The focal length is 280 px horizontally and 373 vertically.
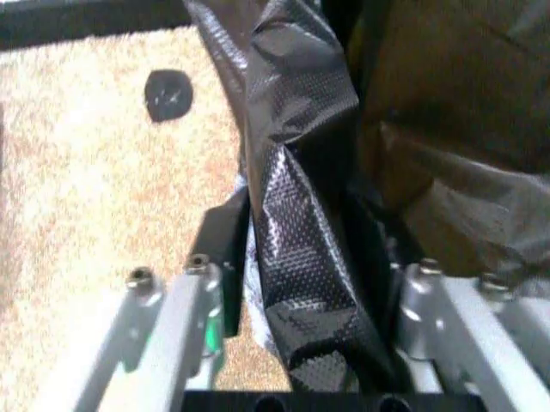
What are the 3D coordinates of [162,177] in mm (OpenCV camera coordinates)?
(-141, -29, 354)

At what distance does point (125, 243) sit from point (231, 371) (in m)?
0.17

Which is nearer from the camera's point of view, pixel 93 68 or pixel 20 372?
pixel 20 372

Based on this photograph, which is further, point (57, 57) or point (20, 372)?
point (57, 57)

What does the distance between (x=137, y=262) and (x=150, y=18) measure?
25.8cm

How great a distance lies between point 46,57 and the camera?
1.233ft

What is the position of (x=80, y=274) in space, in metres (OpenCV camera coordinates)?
(-0.225, 0.058, 0.321)

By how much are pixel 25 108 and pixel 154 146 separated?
0.17 m

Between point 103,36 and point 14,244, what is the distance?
0.23 m

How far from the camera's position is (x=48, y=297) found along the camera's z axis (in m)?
0.31

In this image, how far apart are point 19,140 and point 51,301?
164mm

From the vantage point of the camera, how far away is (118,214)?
13.36 inches

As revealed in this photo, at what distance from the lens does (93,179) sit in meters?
0.35

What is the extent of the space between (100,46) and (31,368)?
1.028 feet

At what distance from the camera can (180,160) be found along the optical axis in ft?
1.18

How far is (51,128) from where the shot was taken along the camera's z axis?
0.35 metres

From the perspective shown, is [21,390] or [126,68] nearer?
[21,390]

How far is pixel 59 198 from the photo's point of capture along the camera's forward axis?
0.34 meters

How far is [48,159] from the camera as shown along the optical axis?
346mm

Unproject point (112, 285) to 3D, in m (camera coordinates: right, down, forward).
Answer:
(-0.188, 0.068, 0.321)

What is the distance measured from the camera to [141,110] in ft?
1.22
